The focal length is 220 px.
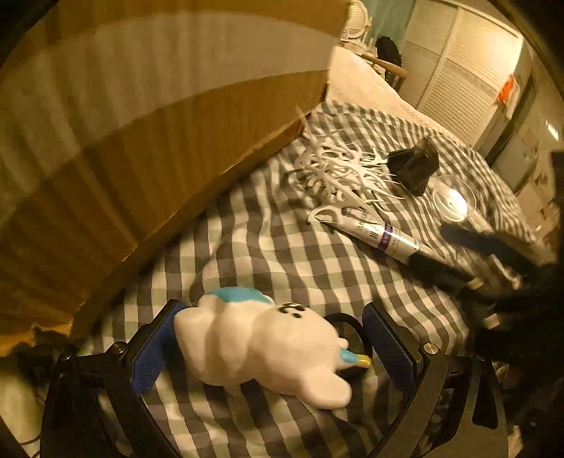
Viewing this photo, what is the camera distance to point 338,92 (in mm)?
267

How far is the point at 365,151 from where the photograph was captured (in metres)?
0.21

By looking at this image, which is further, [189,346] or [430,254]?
[430,254]

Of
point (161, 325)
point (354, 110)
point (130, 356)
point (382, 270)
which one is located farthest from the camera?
point (354, 110)

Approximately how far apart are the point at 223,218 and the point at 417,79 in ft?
9.15

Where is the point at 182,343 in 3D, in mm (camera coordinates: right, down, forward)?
(-40, 45, 81)

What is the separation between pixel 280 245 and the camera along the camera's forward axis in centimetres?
14.2

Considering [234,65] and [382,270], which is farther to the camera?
[382,270]

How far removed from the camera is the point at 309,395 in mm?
60

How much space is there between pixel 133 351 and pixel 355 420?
12.3 cm

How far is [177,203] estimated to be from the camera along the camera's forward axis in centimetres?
9.5

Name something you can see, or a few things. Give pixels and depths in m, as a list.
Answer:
- checked cloth (282, 247): 0.141 m
- plush toy (261, 342): 0.072 m

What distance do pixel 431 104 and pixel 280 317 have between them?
2617 millimetres

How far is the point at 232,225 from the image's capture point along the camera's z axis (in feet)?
0.46

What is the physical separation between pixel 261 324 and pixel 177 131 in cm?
7.7

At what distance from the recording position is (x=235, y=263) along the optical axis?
119 mm

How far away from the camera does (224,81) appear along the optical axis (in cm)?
6.6

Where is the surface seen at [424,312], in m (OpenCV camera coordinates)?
(0.114, 0.054, 0.130)
